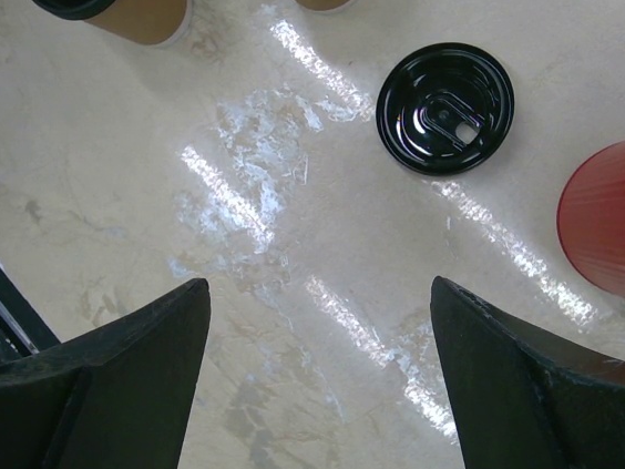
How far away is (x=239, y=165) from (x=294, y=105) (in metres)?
0.07

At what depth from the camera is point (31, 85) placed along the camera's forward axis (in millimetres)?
411

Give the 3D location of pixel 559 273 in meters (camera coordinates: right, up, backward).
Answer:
(0.170, -0.027, -0.293)

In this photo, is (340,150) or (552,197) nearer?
(552,197)

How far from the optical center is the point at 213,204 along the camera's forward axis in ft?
1.19

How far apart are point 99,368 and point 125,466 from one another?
2.4cm

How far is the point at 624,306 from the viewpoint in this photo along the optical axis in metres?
0.28

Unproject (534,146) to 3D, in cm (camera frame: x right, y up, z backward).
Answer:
(15.3, 6.0, -29.5)

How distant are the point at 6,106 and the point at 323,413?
40.7 centimetres

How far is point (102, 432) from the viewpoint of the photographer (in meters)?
0.08

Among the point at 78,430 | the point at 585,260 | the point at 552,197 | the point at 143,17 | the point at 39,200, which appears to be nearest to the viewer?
the point at 78,430

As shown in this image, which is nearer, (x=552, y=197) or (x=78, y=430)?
(x=78, y=430)

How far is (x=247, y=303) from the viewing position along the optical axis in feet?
1.18

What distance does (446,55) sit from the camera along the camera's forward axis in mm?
288

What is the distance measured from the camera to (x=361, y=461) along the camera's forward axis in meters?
0.34

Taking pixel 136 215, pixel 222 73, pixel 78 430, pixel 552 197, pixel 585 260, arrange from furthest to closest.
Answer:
pixel 136 215 > pixel 222 73 > pixel 552 197 > pixel 585 260 > pixel 78 430

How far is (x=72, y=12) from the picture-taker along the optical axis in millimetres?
280

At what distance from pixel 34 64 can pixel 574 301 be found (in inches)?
19.57

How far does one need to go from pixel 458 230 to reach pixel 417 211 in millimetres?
32

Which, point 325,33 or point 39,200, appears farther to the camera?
point 39,200

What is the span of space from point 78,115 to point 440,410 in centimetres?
39.7

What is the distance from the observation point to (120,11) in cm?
29.4

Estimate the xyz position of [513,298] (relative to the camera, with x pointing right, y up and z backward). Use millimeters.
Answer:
(142, -45, -302)
